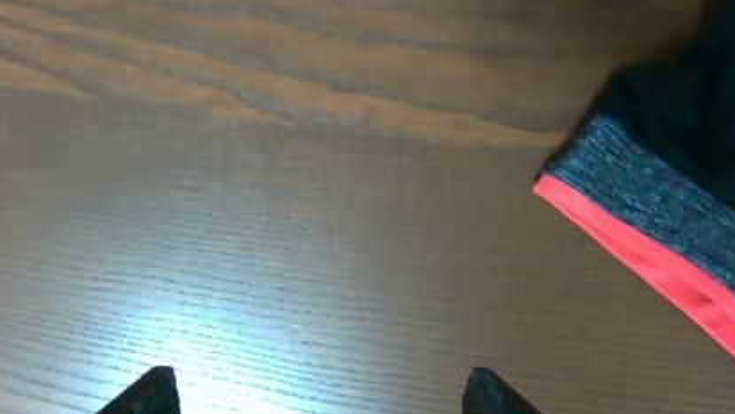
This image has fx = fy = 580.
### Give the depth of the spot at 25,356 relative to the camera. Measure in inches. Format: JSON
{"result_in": 11.6}

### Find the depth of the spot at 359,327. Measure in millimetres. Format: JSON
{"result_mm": 298}

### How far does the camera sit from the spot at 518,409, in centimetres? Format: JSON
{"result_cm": 8.0}

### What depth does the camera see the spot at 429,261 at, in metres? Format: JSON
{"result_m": 0.296}

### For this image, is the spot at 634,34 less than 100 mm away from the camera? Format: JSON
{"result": false}

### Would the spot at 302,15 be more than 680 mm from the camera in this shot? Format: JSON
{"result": false}

